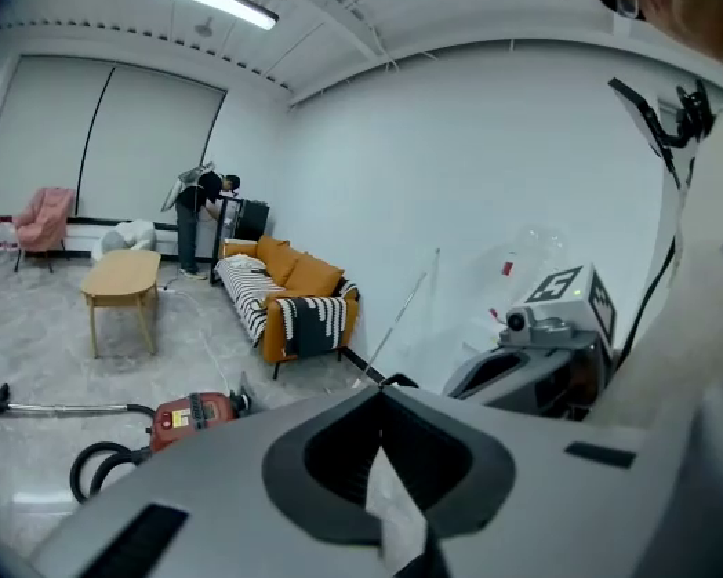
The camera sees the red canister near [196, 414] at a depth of 0.47 metres.
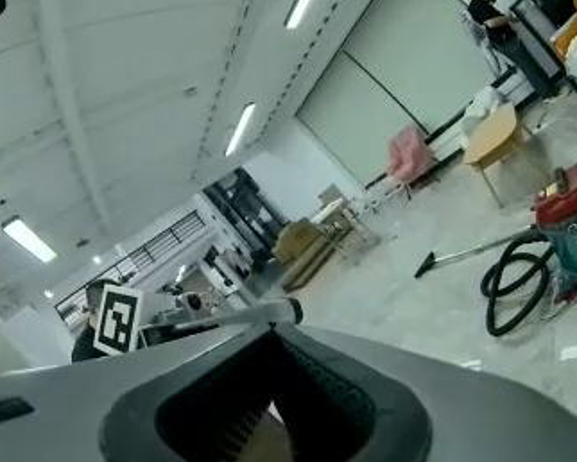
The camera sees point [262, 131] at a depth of 5.41 metres.
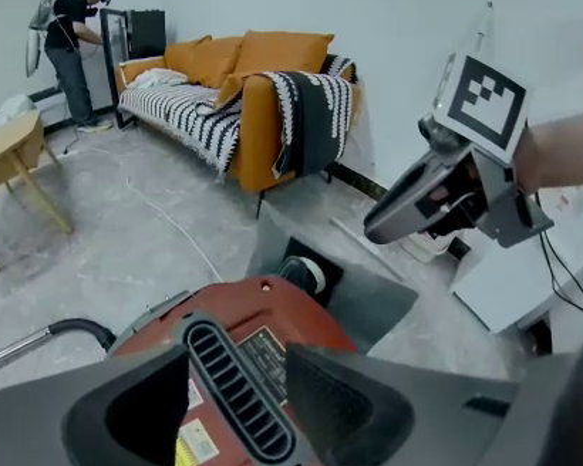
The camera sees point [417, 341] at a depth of 0.68 metres.
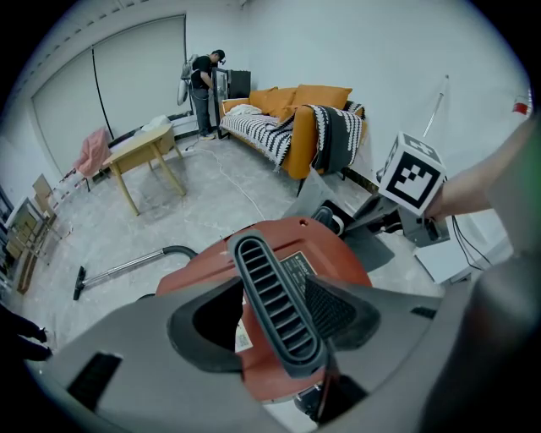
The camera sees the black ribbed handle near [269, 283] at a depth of 0.10 metres.
